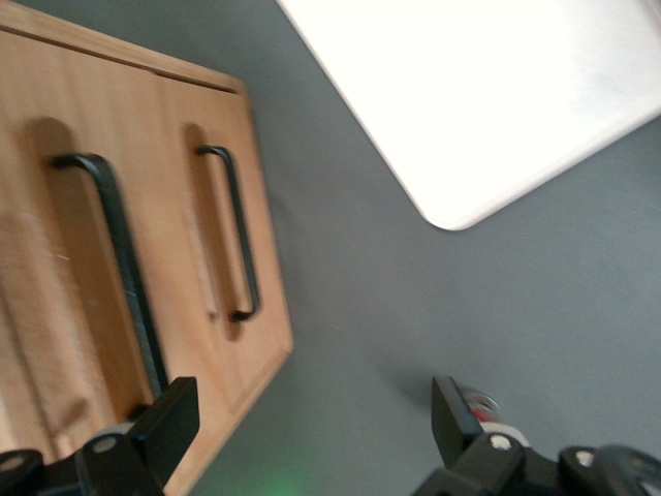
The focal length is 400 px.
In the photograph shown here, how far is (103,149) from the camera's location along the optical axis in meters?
0.26

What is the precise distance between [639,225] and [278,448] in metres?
0.55

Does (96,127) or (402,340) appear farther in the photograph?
(402,340)

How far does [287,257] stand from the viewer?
0.51m

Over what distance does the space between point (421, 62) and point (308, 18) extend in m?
0.13

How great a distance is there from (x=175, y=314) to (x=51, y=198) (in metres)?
0.13

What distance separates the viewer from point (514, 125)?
1.324ft

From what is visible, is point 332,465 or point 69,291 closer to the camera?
point 69,291

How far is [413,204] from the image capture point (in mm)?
453

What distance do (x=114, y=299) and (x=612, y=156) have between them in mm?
454

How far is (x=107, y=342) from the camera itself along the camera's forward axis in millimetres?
241

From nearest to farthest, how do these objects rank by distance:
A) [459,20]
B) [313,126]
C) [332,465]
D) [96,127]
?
1. [96,127]
2. [459,20]
3. [313,126]
4. [332,465]

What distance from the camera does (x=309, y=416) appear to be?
1.865ft

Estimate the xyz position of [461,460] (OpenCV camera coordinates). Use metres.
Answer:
(0.029, 0.049, 0.091)

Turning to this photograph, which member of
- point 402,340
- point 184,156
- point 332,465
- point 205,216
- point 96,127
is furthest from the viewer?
point 332,465

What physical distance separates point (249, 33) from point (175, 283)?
1.007 feet

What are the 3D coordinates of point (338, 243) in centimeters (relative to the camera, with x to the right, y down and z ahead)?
(0.4, -0.6, 49.0)

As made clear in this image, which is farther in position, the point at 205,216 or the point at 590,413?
the point at 590,413

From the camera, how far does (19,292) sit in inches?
8.03

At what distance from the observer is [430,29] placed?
1.315 feet

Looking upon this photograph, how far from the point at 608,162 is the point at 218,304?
407 millimetres

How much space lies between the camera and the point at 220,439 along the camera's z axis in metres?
0.36

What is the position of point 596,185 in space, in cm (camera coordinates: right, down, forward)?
(26.5, -6.4, 40.0)
